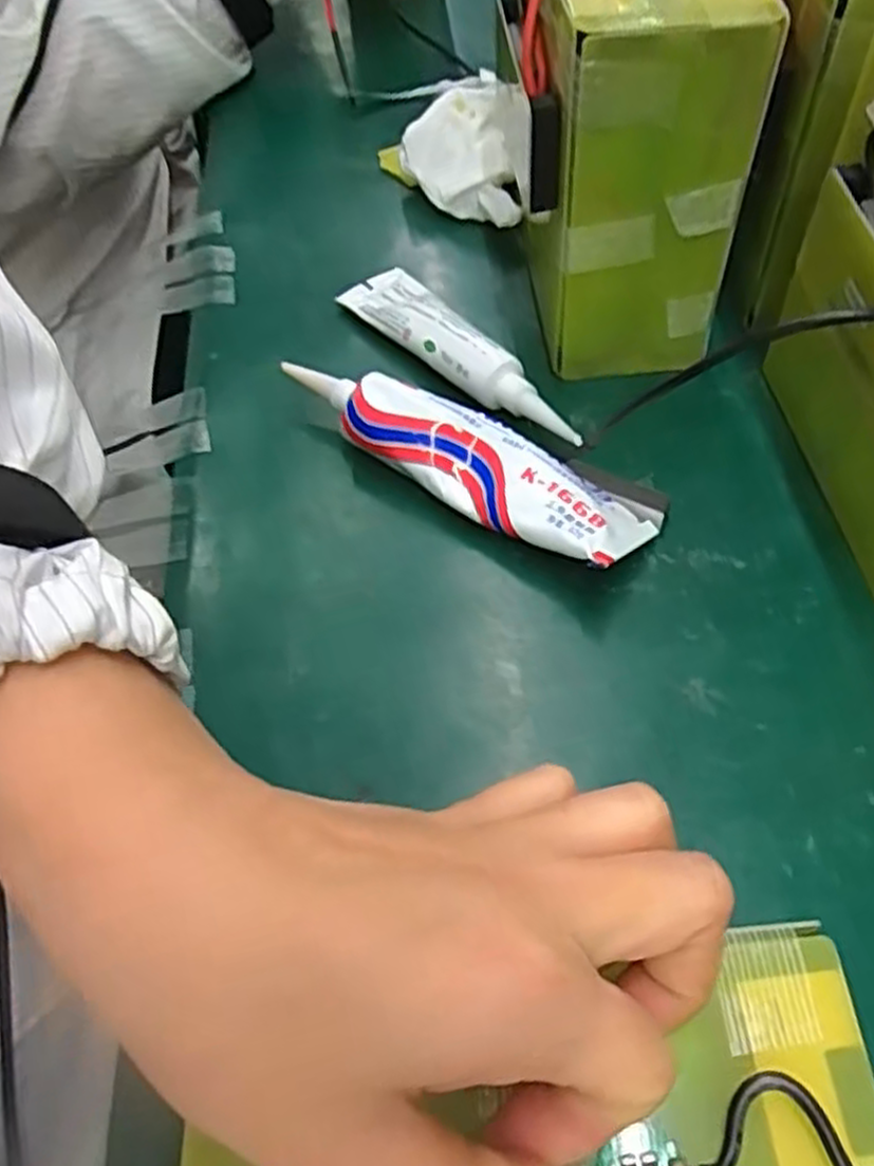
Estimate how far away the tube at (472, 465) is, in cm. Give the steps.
Edge pixels: (286, 364), (634, 552)
Actual span ~ 16.7 cm
Span in pixels = sqrt((634 - 286)**2 + (552 - 364)**2) = 396 px
Focal length ~ 820 px
Depth = focal length * actual span / span in pixels = 820 * 16.7 / 396 = 34.6 cm
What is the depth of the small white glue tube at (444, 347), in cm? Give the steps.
Edge pixels: (354, 285), (582, 443)
Actual span ~ 12.8 cm
Span in pixels = sqrt((582 - 354)**2 + (443 - 285)**2) = 277 px
Depth = focal length * actual span / span in pixels = 820 * 12.8 / 277 = 37.9 cm
